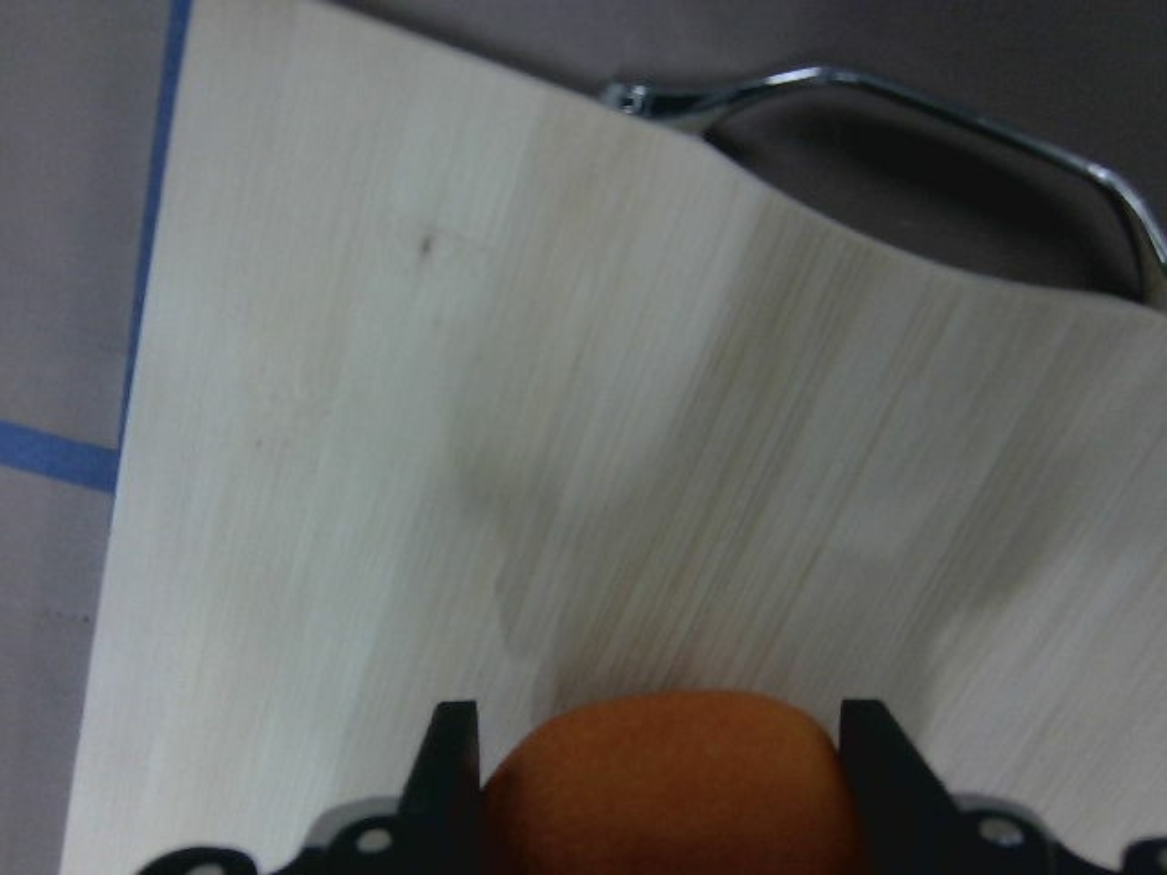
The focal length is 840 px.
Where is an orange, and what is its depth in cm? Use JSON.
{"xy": [670, 782], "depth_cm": 12.9}
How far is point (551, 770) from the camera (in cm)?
13.2
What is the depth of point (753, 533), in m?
0.162
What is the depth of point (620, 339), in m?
0.150
